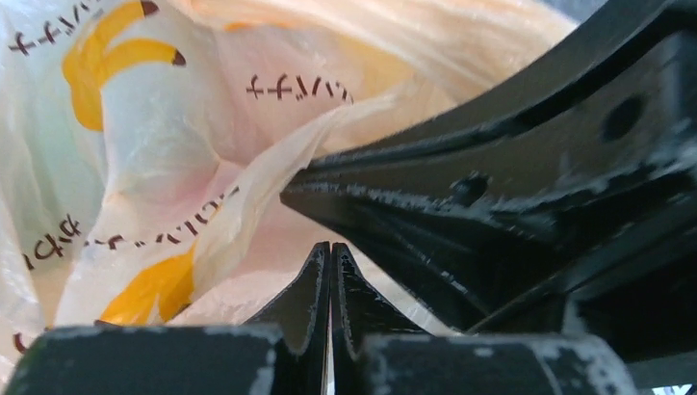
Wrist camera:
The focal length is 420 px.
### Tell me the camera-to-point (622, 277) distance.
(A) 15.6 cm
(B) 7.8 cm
B

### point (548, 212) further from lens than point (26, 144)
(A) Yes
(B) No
B

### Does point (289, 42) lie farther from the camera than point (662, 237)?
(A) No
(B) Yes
B

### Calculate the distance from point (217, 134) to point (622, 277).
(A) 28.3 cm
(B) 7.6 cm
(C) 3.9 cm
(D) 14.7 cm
D

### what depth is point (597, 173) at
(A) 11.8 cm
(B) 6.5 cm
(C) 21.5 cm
B

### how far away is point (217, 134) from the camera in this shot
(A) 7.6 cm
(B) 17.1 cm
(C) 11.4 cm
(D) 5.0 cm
B

